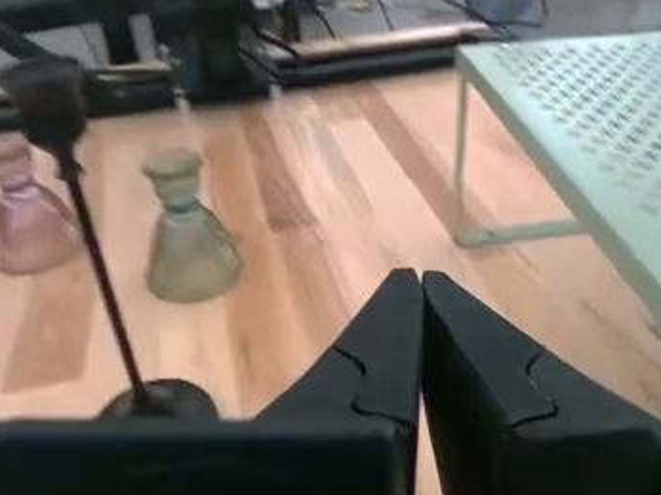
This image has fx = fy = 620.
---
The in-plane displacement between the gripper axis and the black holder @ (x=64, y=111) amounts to 119 millimeters left and 4 millimeters up.
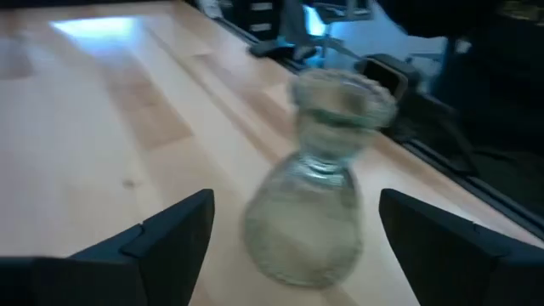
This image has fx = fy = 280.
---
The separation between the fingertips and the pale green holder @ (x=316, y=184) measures 22 millimeters.
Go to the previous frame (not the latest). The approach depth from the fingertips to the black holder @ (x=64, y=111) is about 124 millimeters.
